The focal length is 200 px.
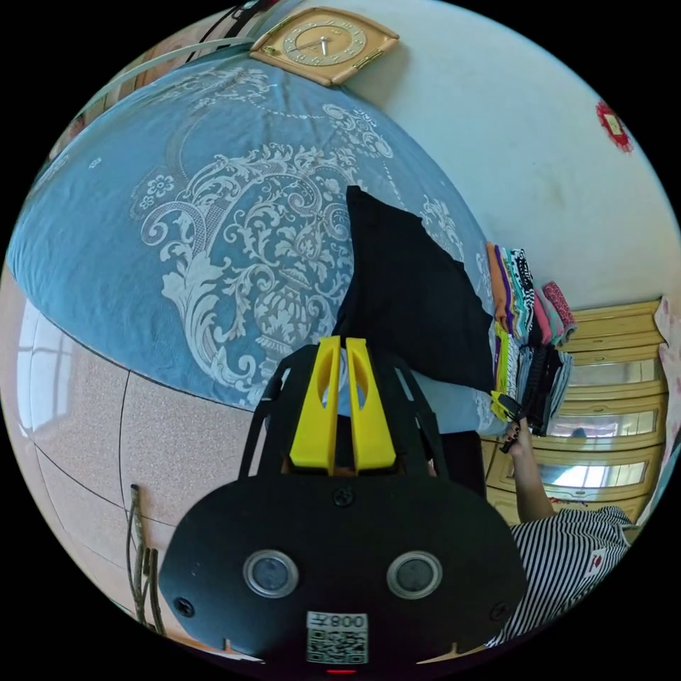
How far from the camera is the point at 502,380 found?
926 mm

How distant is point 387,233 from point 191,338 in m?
0.492

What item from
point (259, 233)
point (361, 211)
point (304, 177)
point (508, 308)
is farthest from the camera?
point (508, 308)

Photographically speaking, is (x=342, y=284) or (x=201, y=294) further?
(x=342, y=284)

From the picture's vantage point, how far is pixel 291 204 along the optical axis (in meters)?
0.333

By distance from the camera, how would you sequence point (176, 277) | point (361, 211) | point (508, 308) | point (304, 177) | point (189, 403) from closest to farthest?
point (176, 277), point (304, 177), point (361, 211), point (189, 403), point (508, 308)

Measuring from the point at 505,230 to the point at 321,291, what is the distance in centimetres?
165.3

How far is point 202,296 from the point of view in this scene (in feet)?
0.793

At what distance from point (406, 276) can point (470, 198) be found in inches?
45.45

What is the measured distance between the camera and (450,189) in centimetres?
85.2

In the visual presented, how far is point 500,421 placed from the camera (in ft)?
3.395

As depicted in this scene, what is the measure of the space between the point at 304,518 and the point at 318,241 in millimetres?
413

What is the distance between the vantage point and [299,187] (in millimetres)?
343

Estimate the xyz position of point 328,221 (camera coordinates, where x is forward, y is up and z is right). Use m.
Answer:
(0.384, 0.271, -0.029)

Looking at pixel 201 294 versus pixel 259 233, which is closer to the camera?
pixel 201 294

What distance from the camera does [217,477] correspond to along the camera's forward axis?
0.804 meters

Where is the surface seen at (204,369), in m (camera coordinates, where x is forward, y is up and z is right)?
(0.246, -0.033, -0.197)

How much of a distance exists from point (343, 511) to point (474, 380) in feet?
2.755

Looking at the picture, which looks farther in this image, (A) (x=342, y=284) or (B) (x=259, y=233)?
(A) (x=342, y=284)

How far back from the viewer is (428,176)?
0.709 m

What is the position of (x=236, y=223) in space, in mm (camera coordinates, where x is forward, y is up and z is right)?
(271, 207, -178)

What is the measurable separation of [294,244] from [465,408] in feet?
2.678

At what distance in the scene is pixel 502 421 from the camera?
3.470ft
